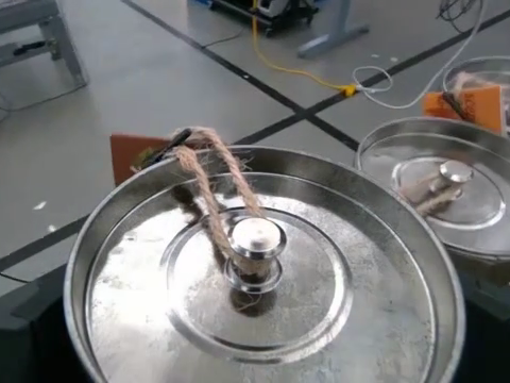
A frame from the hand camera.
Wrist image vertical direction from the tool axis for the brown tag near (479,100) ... Up
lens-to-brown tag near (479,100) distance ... 5.9 inches
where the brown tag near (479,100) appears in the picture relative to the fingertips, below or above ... Above
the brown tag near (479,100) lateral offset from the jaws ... Right by 4.2 inches
